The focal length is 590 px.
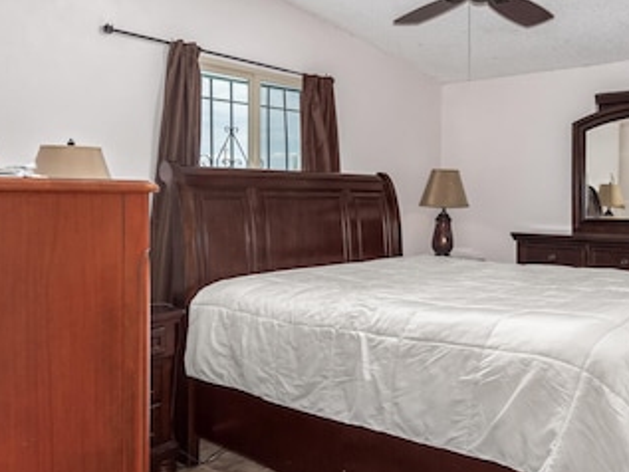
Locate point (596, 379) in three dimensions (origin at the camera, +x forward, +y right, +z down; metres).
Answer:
(1.64, 0.82, 0.42)

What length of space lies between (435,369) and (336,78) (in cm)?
311

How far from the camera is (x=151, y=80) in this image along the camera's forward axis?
369cm

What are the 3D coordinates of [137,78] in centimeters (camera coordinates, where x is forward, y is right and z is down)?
(363, -99, -93)

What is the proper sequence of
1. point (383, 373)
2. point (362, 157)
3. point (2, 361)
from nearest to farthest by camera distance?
1. point (2, 361)
2. point (383, 373)
3. point (362, 157)

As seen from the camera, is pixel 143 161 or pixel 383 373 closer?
pixel 383 373

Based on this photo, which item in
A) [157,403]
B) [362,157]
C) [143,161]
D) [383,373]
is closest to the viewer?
[383,373]

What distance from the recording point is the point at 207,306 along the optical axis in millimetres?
3110

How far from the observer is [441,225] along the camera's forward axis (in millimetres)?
4959

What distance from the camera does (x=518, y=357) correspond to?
1.82 m

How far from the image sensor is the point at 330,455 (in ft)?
8.29

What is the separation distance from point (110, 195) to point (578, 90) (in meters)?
4.31

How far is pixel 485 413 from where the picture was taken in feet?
6.23

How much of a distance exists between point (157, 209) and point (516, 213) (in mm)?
3056

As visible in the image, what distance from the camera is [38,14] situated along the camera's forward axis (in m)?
3.25

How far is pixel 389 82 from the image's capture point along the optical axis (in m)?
5.06

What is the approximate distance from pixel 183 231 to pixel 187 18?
138 cm

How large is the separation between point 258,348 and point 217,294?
456 millimetres

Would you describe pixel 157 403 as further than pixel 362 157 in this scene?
No

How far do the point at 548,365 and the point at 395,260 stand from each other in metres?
2.24

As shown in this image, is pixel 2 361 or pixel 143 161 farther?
pixel 143 161

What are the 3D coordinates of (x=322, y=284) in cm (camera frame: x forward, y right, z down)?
(296, 6, 23)

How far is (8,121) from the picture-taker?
3.21 m
